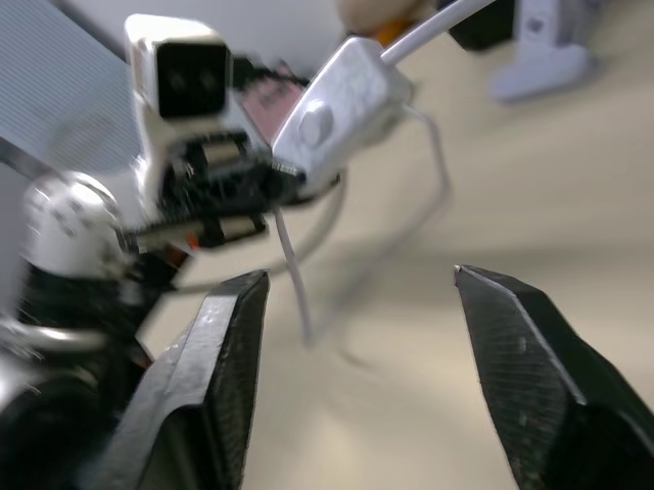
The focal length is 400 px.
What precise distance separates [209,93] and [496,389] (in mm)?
190

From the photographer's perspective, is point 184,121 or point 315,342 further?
point 315,342

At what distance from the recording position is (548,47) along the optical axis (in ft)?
0.960

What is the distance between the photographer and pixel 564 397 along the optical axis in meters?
0.059

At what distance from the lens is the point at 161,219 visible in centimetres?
21.4

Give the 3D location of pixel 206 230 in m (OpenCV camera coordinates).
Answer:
(-0.062, -0.008, 0.218)

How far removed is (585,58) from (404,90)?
183 millimetres

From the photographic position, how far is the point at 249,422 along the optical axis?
3.05 inches

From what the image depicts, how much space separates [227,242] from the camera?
23.0 cm

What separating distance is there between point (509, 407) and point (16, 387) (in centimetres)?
29.0

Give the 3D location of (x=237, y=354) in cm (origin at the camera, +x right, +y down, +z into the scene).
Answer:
(-1.4, 1.9, 6.9)

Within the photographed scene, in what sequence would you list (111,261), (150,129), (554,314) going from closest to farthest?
(554,314)
(150,129)
(111,261)

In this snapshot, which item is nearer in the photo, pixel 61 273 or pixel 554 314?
pixel 554 314

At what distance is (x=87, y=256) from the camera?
26.5cm

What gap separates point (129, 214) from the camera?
0.267 m

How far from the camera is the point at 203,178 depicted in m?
0.211

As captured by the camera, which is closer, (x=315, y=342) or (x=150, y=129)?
(x=150, y=129)

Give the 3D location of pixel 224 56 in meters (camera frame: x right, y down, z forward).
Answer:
(-0.049, -0.095, 0.201)

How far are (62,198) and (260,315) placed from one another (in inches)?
9.13

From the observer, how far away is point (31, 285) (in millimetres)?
262

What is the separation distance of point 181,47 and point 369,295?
8.09 inches

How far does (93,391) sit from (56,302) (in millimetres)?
66

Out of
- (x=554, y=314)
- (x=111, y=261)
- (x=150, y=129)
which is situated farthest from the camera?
(x=111, y=261)
